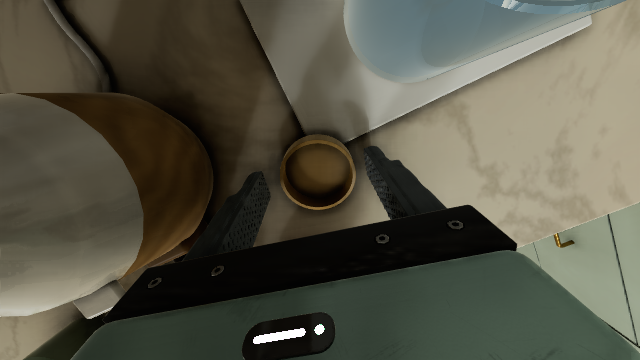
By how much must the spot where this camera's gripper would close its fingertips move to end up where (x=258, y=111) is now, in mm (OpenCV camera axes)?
(-48, -52, 9)

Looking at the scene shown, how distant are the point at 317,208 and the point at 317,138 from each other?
0.059 meters

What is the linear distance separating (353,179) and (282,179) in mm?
56

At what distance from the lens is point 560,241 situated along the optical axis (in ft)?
2.150

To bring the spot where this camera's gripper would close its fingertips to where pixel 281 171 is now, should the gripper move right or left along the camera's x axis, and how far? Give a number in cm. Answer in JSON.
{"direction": "left", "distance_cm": 2.6}

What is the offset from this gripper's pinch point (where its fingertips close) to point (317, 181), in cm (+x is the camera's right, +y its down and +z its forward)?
(0.2, 0.7, 1.6)

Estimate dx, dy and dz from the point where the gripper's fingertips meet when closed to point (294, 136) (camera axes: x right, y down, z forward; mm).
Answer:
(-18, -32, 13)

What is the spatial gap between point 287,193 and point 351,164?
2.21 inches

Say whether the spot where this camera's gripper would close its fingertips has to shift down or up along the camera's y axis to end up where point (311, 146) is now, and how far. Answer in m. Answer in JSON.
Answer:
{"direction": "up", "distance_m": 0.022}

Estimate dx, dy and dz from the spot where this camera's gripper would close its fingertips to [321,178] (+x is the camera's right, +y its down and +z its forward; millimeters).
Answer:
(5, 4, 15)

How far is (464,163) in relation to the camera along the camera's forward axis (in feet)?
0.653

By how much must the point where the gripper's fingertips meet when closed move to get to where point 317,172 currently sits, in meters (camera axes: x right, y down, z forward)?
(0.002, -0.001, 0.012)

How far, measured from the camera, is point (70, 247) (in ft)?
0.334

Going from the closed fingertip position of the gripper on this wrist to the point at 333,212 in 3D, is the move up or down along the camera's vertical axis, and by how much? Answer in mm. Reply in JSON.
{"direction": "down", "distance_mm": 35}

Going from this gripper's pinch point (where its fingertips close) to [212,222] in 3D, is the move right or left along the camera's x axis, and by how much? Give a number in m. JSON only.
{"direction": "left", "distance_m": 0.053}

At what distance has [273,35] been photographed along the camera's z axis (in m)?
0.174

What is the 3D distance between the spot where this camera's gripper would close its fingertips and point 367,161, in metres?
0.043

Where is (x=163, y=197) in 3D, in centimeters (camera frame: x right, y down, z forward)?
(-9.4, 1.0, 13.9)

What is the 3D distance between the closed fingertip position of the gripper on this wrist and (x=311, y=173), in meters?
0.013

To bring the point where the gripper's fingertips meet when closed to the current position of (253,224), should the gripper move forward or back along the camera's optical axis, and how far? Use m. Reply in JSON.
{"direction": "back", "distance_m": 0.043}
